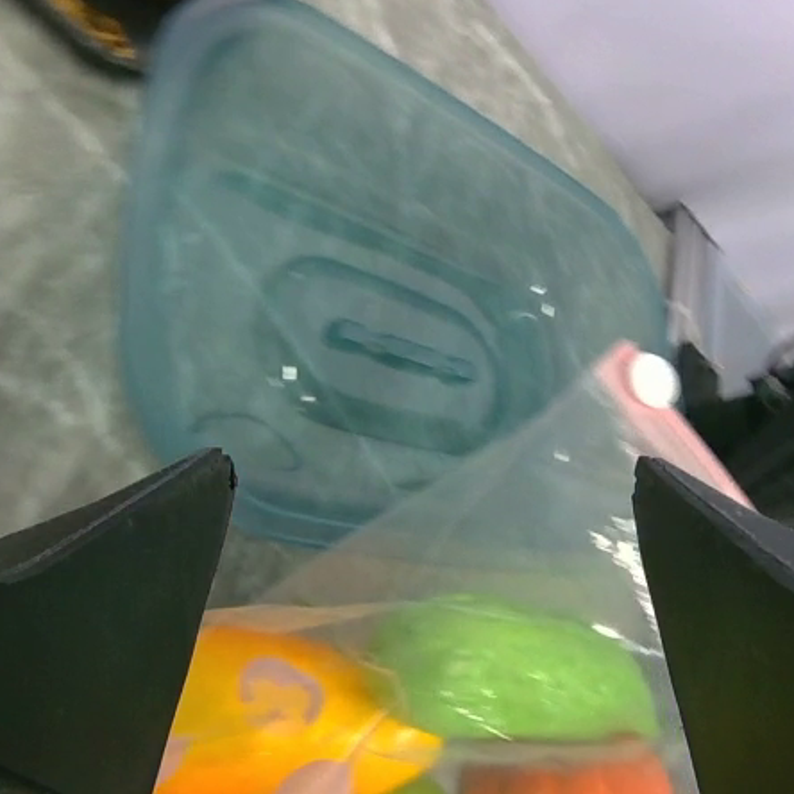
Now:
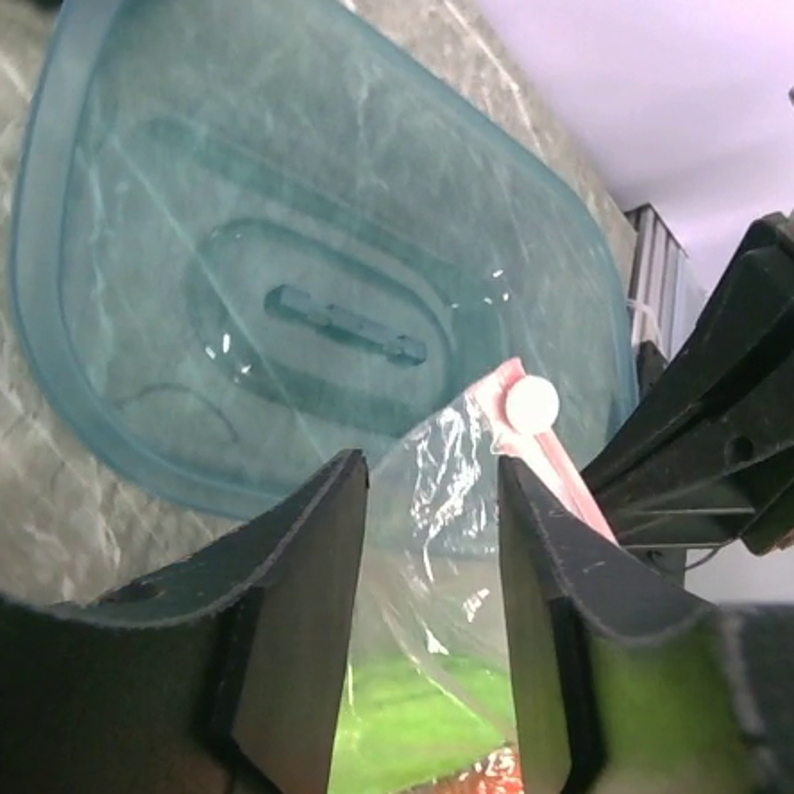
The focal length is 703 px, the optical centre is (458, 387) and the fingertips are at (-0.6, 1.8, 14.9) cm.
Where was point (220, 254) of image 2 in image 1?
[283, 293]
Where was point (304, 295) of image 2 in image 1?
[359, 326]
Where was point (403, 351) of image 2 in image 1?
[452, 371]
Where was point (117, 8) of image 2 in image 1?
[190, 76]
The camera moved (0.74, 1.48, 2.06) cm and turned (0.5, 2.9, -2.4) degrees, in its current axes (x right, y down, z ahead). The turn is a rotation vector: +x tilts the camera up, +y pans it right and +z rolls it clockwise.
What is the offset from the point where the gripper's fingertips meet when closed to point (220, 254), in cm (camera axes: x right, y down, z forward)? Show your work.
In image 1: (283, 293)
Lens distortion: small
Without the rotation = (283, 293) rotated by (-0.5, -2.9, 2.4) degrees = (249, 290)
Parallax in y = 290 − 254 = 36 px
Pixels from centre = 290 − 387 = -97 px
Depth = (focal length × move down − pixels from centre × move ahead) / parallax = (703 × 1.48 − (-97) × 2.06) / 36 = (1040.44 − (-199.82)) / 36 = 1240.26 / 36 = 34.5 cm
Right of the camera = (x − centre x) × depth / focal length = (220 − 458) × 34.5 / 703 = -11.7 cm
Down from the camera = (y − centre y) × depth / focal length = (254 − 387) × 34.5 / 703 = -6.5 cm
Offset = (right, down, depth) − fingertips = (-11.7, -6.5, 34.5) − (-0.6, 1.8, 14.9) = (-11.1, -8.3, 19.6) cm
Between the fingers? no
